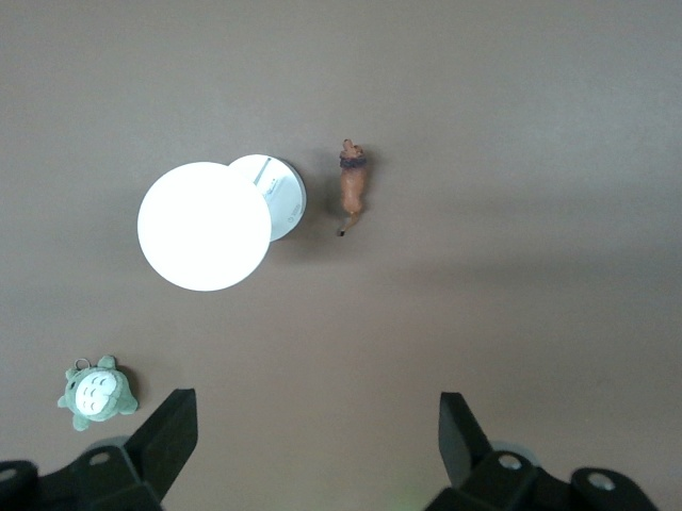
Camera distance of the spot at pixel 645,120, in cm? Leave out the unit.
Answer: 54
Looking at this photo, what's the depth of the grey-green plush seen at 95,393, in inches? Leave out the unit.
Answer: 24
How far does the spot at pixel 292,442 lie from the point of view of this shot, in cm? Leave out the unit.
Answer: 66
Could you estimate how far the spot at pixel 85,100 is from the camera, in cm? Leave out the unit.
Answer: 57
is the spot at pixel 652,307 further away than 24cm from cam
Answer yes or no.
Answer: yes
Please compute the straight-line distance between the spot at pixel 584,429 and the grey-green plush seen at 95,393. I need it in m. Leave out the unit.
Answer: 0.74
